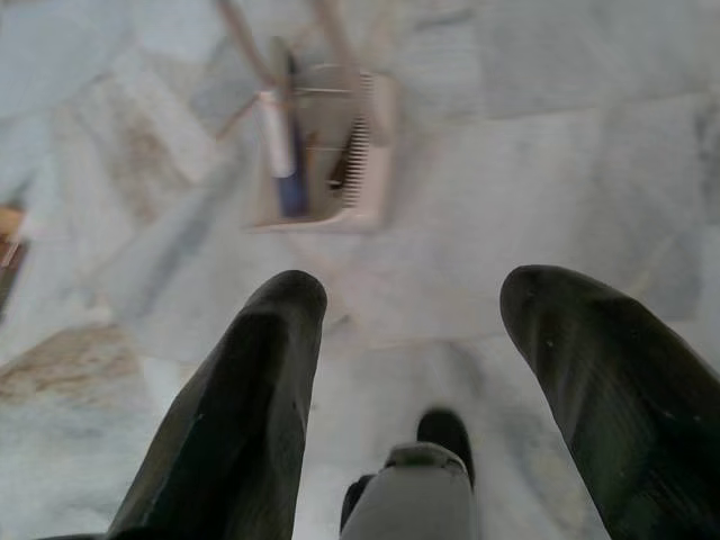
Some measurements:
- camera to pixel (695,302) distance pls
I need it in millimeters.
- 645 mm
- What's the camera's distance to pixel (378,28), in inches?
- 33.0 in
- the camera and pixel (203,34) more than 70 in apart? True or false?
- False
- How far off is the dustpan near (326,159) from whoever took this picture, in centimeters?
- 76.7 cm
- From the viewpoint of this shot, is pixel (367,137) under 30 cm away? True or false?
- False
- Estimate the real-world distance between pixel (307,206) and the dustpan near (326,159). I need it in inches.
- 4.2 in
